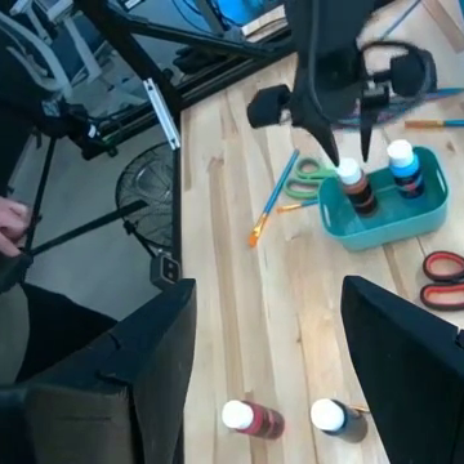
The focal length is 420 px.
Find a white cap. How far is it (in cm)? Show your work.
Position in the image: (237, 413)
Opposite edges: (222, 410), (251, 420)
Span in pixels = sqrt((251 - 222)^2 + (420 - 410)^2) = 31 px
Real span ≈ 3.2 cm
Distance = focal length * real span / span in pixels = 420 * 3.2 / 31 = 43.4 cm
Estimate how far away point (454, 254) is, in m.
0.495
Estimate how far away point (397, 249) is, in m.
0.541
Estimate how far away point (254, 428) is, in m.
0.445
